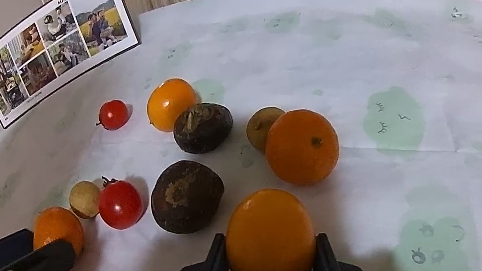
To move the round orange seen at x=302, y=146 onto the spot of the red tomato seen at x=121, y=204 by the shortest path, which way does it go in the image, left or right?
[a] left
[b] right
-> [a]
Which of the round orange seen at x=302, y=146 or the yellow-orange citrus survives longer if the picture is cropped downward from its top?
[a] the yellow-orange citrus
[b] the round orange
-> [a]
